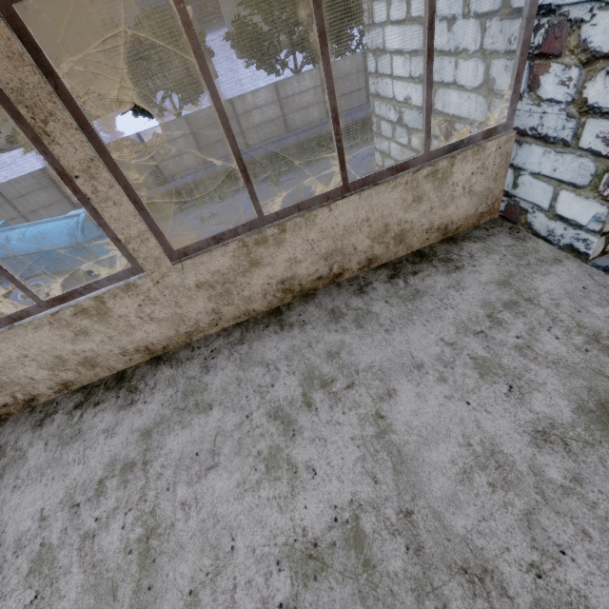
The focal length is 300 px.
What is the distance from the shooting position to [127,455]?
222 centimetres

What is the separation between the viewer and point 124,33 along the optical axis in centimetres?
1881

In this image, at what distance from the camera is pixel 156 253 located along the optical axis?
2.26m

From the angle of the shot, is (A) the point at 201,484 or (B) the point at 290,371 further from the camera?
(B) the point at 290,371

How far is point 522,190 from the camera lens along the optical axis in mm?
2684

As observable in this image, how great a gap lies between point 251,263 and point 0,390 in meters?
2.41

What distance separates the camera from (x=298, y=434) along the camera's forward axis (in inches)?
79.4

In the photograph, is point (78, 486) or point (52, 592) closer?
point (52, 592)

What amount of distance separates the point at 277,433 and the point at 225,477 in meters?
0.41

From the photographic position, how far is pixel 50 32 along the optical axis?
57.5 m

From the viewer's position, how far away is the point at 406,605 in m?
1.36

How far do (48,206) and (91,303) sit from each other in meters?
22.6

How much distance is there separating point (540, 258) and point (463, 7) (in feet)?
7.19

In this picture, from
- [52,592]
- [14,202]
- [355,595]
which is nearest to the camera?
[355,595]

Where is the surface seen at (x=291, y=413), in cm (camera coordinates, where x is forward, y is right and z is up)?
(213, -9, -76)

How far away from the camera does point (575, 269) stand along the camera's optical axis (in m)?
2.39

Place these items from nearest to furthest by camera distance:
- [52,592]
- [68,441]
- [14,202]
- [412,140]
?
[52,592]
[68,441]
[412,140]
[14,202]

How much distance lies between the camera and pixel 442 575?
1395 mm

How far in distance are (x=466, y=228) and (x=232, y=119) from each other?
20154 millimetres

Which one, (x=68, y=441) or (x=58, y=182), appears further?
(x=58, y=182)

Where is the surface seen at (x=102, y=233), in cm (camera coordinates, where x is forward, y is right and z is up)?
(1337, -888, 311)

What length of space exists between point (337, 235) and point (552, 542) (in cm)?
226

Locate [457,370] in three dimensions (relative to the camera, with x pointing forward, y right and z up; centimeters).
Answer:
(205, 103, -45)
